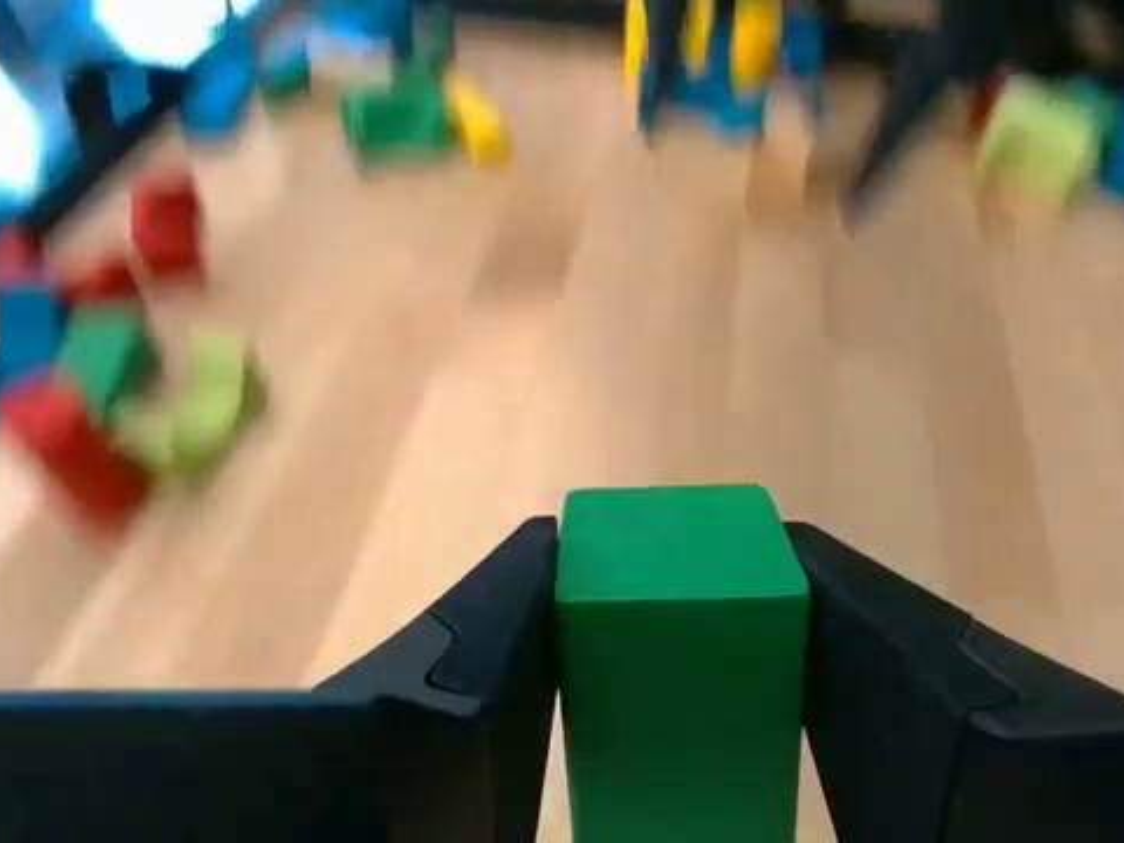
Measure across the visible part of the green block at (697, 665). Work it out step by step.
Real size: about 2.8 cm
Endpoints: (560, 665), (802, 665)
Apparent size = 802 - 560 = 242 px
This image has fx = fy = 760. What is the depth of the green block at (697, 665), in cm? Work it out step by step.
Distance = focal length * real size / apparent size = 760 * 2.8 / 242 = 8.8 cm
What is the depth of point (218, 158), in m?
0.47
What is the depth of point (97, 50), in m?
0.49
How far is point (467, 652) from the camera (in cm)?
6.7
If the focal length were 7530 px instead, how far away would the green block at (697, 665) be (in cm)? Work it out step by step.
Distance = focal length * real size / apparent size = 7530 * 2.8 / 242 = 87.1 cm
